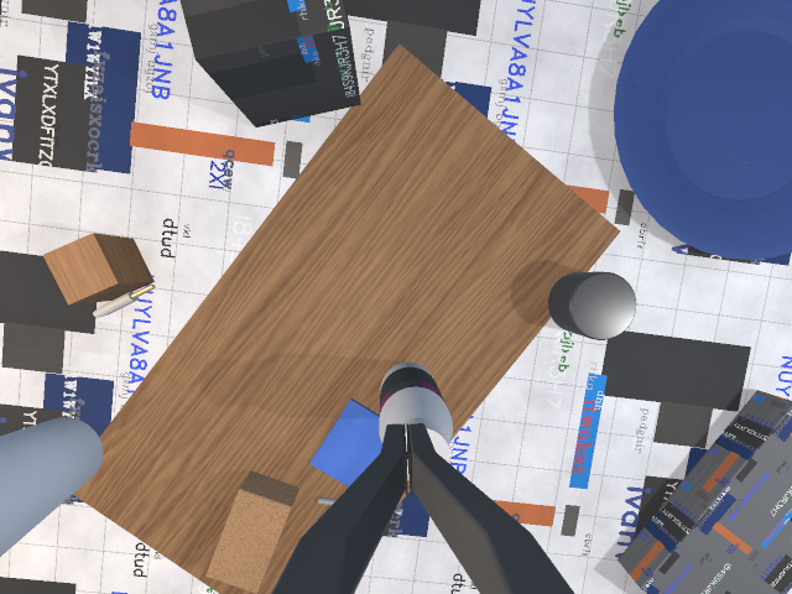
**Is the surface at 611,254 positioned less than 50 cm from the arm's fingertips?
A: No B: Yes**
B

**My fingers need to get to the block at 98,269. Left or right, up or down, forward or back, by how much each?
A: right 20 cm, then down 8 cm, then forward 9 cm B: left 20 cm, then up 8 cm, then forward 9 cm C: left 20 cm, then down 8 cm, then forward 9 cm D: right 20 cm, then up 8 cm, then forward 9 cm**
B

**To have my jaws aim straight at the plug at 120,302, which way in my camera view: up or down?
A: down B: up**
B

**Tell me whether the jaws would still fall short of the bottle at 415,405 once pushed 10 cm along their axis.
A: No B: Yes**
A

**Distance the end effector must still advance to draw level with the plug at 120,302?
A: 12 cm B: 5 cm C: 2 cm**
A

